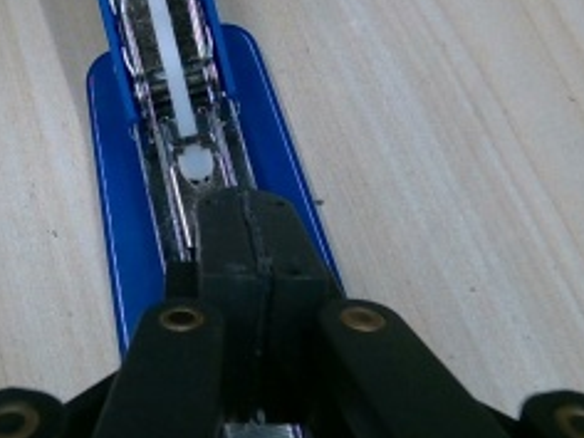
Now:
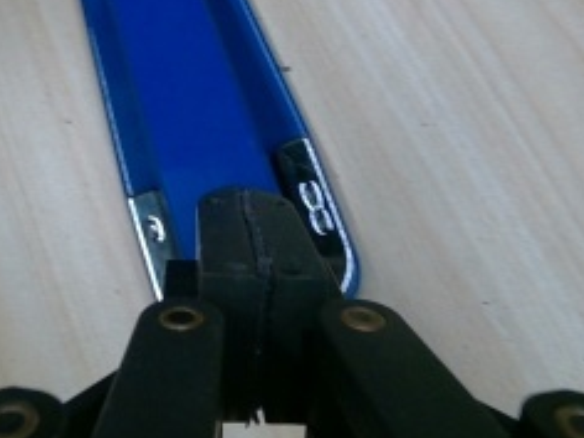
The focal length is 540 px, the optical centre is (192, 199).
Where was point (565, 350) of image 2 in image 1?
out of view
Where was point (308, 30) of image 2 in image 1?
[346, 157]
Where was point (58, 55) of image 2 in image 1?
[49, 148]
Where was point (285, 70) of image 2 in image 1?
[318, 202]
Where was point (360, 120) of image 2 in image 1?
[400, 273]
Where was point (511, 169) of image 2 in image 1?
[570, 354]
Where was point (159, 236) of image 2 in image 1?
hidden
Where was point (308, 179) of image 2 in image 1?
hidden
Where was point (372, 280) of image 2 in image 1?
out of view
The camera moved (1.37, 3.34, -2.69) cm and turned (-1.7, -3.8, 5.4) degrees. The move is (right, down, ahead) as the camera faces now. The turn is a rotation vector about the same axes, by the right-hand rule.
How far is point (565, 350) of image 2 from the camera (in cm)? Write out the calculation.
Same point in image 1: out of view, so can't triangulate
Depth by eye ≈ 14.1 cm
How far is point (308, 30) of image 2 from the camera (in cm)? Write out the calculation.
Same point in image 1: (346, 157)
Lens distortion: small
Without the rotation = (346, 157) rotated by (1.7, 3.8, -5.4) degrees = (380, 123)
Parallax in y = 123 - 30 = 93 px
Pixels from centre = 123 - 199 = -76 px
Depth = (focal length × move down - pixels from centre × move ahead) / parallax = (540 × 3.34 - (-76) × (-2.69)) / 93 = (1803.6 - 204.44) / 93 = 1599.16 / 93 = 17.2 cm
